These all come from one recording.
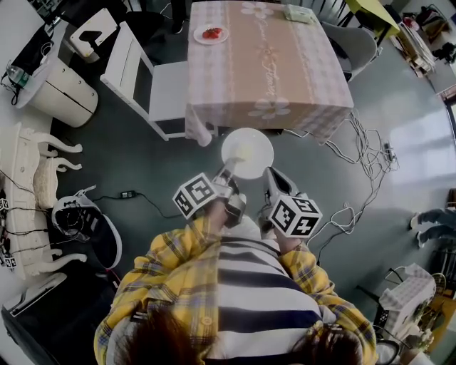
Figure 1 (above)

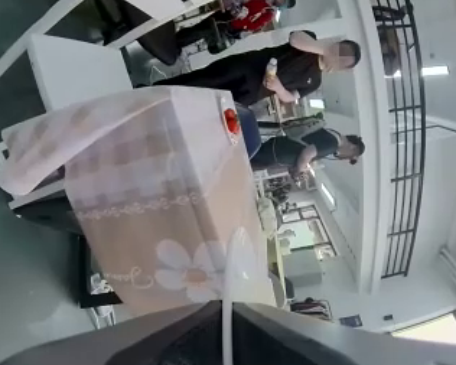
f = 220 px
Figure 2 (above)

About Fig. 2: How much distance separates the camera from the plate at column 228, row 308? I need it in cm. 9.6 cm.
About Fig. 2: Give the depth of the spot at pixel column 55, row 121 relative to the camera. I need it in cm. 26.8 cm.
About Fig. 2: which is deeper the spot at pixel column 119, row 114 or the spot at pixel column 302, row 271 The spot at pixel column 302, row 271.
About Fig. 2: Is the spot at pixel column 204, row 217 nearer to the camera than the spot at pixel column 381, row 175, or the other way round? The spot at pixel column 204, row 217.
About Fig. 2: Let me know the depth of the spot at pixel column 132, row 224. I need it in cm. 33.7 cm.
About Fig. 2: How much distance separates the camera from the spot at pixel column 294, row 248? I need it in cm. 529.6 cm.
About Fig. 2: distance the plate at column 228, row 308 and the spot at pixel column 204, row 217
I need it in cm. 22.0 cm.
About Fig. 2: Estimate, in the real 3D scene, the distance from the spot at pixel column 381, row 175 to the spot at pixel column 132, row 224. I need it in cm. 379.9 cm.
